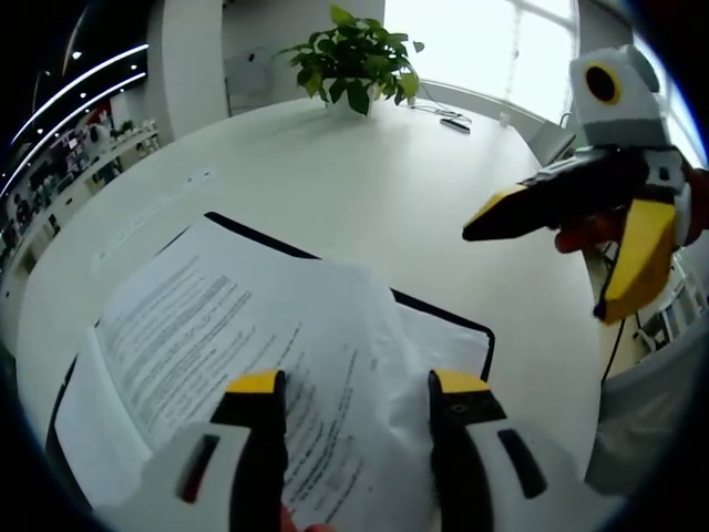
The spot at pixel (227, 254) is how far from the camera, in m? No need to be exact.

Looks like 0.18 metres.

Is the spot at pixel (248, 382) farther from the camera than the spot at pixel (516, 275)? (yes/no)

No

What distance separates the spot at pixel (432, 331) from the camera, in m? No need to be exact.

It's about 0.14 metres away.

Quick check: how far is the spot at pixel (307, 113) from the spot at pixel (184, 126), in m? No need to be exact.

Estimated: 2.15 metres.

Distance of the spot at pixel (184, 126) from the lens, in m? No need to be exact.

Somewhere near 1.62 metres.

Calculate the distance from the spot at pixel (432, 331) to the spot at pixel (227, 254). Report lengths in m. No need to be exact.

They're about 0.18 metres apart.

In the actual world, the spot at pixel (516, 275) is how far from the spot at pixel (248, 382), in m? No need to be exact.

Around 0.24 metres, point to point.

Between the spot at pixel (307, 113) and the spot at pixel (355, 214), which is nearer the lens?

Closer: the spot at pixel (355, 214)

